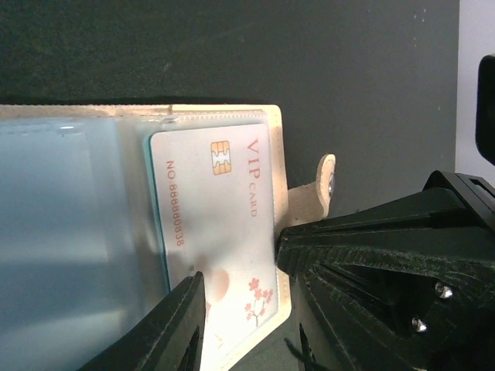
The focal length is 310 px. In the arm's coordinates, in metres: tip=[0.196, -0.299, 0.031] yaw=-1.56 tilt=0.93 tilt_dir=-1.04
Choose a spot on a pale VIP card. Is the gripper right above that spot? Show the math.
Pale VIP card: pixel (212, 171)
Where the gripper would land: (208, 278)
Error right in the picture: about 0.000 m
Error up in the picture: about 0.038 m
Picture right, in the arm's axes = (cos(yaw), sin(yaw)) = (cos(-1.56), sin(-1.56)) = (0.011, -1.000)
Picture up, in the arm's axes = (-sin(yaw), cos(yaw)) = (1.000, 0.011)
Move = error right * picture right + error up * picture up = 0.000 * (0.011, -1.000) + 0.038 * (1.000, 0.011) = (0.038, 0.000) m
New position = tip + move = (0.196, -0.299) + (0.038, 0.000) = (0.234, -0.299) m
Length of the move = sqrt(0.038^2 + 0.000^2) = 0.038 m
Lined up (within 0.02 m)? 0.038 >= 0.02, so no
